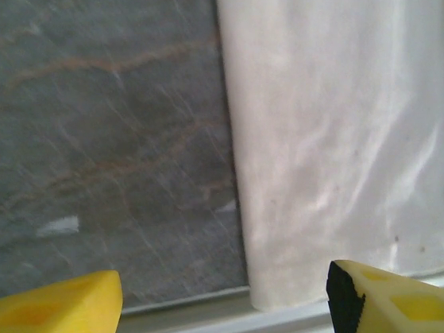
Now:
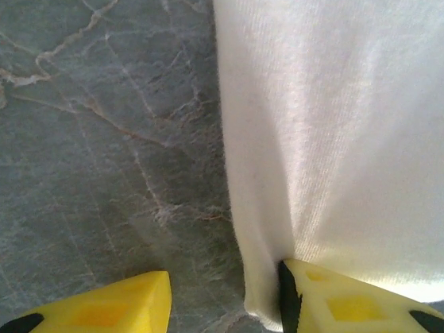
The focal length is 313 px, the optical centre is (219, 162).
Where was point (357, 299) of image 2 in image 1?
on the gripper
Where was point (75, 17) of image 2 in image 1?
out of view
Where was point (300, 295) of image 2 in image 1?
on the gripper
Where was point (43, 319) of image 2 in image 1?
on the gripper
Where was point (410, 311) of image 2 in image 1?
on the gripper
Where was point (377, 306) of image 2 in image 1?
on the gripper
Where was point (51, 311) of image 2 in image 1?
on the gripper
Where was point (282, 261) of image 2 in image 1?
on the gripper
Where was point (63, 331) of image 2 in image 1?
on the gripper
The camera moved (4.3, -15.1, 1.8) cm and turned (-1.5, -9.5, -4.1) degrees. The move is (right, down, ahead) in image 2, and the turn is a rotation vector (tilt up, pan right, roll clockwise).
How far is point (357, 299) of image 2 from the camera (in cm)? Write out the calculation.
Same point in image 1: it moves with the camera, so can't triangulate
Depth ≈ 7.0 cm
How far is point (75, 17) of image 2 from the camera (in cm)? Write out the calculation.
Same point in image 1: out of view, so can't triangulate
Depth ≈ 7.5 cm
